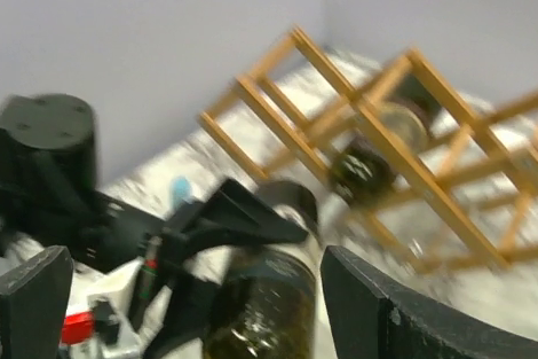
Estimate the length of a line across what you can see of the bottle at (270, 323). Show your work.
True size ≈ 6.9 cm
Edge pixels: (209, 318), (314, 328)
Apparent size = √((314 − 209)² + (328 − 318)²) = 105 px
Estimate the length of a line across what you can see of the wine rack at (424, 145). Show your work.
True size ≈ 22.3 cm
Edge pixels: (405, 261), (437, 70)
Apparent size = √((437 − 405)² + (261 − 70)²) = 194 px
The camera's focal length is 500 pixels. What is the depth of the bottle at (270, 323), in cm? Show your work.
Depth = focal length × true size / apparent size = 500 × 6.9 / 105 = 32.9 cm
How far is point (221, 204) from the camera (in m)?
0.365
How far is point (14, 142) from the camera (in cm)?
31.7
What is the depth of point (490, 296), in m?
0.577
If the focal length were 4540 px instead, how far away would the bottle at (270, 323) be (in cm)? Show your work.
Depth = focal length × true size / apparent size = 4540 × 6.9 / 105 = 298.3 cm
